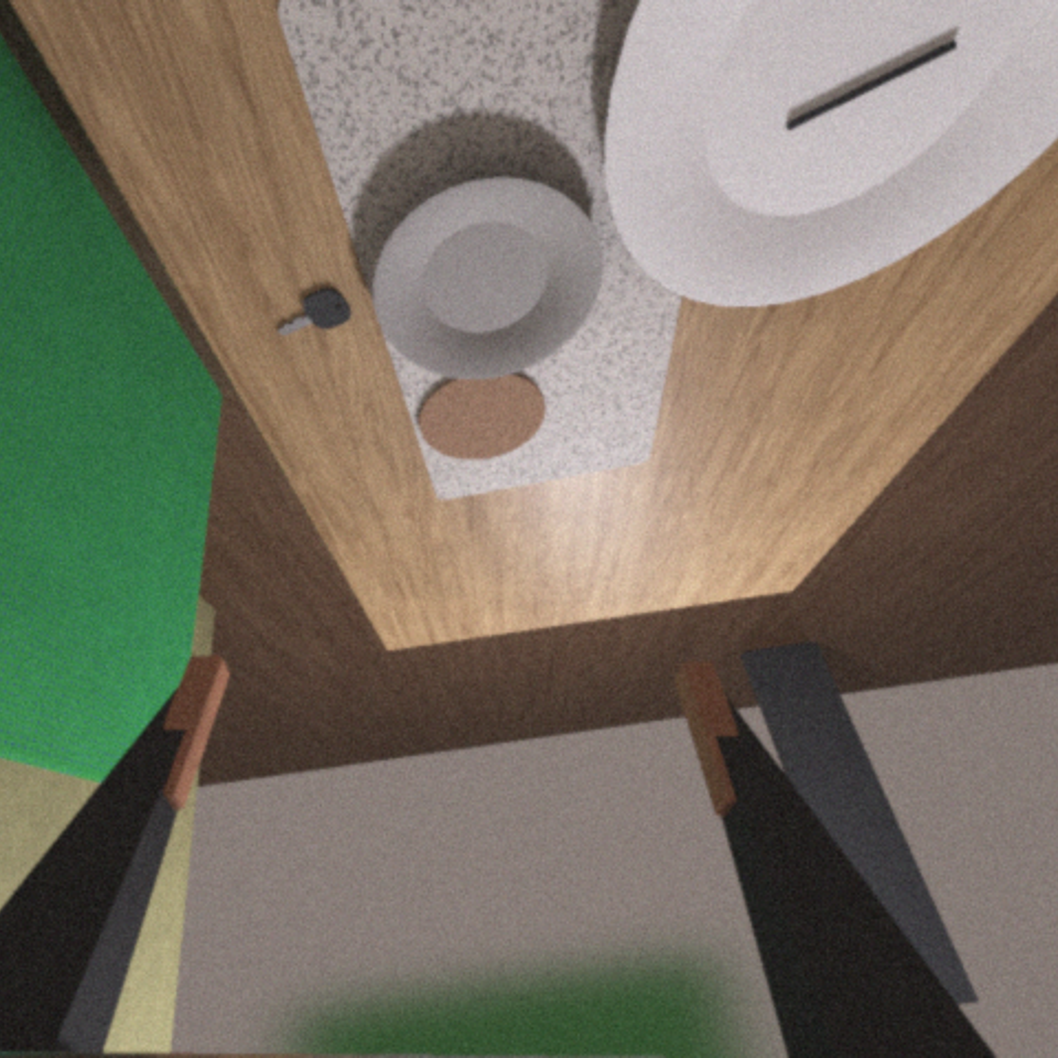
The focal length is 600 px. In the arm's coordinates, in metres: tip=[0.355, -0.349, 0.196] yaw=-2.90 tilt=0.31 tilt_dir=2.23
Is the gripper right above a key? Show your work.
Key: pixel (320, 311)
Where the gripper would land: (386, 100)
Gap right in the picture ≈ -0.053 m
Gap up in the picture ≈ -0.119 m
Picture right, in the arm's axes = (cos(yaw), sin(yaw)) = (cos(-2.90), sin(-2.90)) = (-0.971, -0.239)
Picture up, in the arm's axes = (-sin(yaw), cos(yaw)) = (0.239, -0.971)
Move = gap right × picture right + gap up × picture up = -0.053 × (-0.971, -0.239) + (-0.119) × (0.239, -0.971) = (0.023, 0.128) m
Target = tip + move = (0.355, -0.349) + (0.023, 0.128) = (0.378, -0.221) m
Length of the move = √(0.023² + 0.128²) = 0.130 m
Lined up (within 0.02 m)? 0.130 ≥ 0.02, so no
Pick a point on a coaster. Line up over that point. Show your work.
Coaster: pixel (481, 415)
Where the gripper would land: (386, 100)
Gap right in the picture ≈ 0.058 m
Gap up in the picture ≈ -0.228 m
Picture right, in the arm's axes = (cos(yaw), sin(yaw)) = (cos(-2.90), sin(-2.90)) = (-0.971, -0.239)
Picture up, in the arm's axes = (-sin(yaw), cos(yaw)) = (0.239, -0.971)
Move = gap right × picture right + gap up × picture up = 0.058 × (-0.971, -0.239) + (-0.228) × (0.239, -0.971) = (-0.111, 0.208) m
Target = tip + move = (0.355, -0.349) + (-0.111, 0.208) = (0.244, -0.141) m
Length of the move = √((-0.111)² + 0.208²) = 0.236 m
Already lined up (within 0.02 m)? 0.236 ≥ 0.02, so no
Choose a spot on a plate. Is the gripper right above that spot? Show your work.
Plate: pixel (488, 278)
Where the gripper would land: (386, 100)
Gap right in the picture ≈ 0.057 m
Gap up in the picture ≈ -0.100 m
Picture right, in the arm's axes = (cos(yaw), sin(yaw)) = (cos(-2.90), sin(-2.90)) = (-0.971, -0.239)
Picture up, in the arm's axes = (-sin(yaw), cos(yaw)) = (0.239, -0.971)
Move = gap right × picture right + gap up × picture up = 0.057 × (-0.971, -0.239) + (-0.100) × (0.239, -0.971) = (-0.079, 0.083) m
Target = tip + move = (0.355, -0.349) + (-0.079, 0.083) = (0.276, -0.266) m
Length of the move = √((-0.079)² + 0.083²) = 0.115 m
Lined up (within 0.02 m)? 0.115 ≥ 0.02, so no
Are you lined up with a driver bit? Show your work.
Driver bit: pixel (871, 84)
Where the gripper would land: (386, 100)
Gap right in the picture ≈ 0.249 m
Gap up in the picture ≈ 0.003 m
Picture right, in the arm's axes = (cos(yaw), sin(yaw)) = (cos(-2.90), sin(-2.90)) = (-0.971, -0.239)
Picture up, in the arm's axes = (-sin(yaw), cos(yaw)) = (0.239, -0.971)
Move = gap right × picture right + gap up × picture up = 0.249 × (-0.971, -0.239) + 0.003 × (0.239, -0.971) = (-0.241, -0.062) m
Target = tip + move = (0.355, -0.349) + (-0.241, -0.062) = (0.114, -0.411) m
Length of the move = √((-0.241)² + (-0.062)²) = 0.249 m
Lined up (within 0.02 m)? 0.249 ≥ 0.02, so no
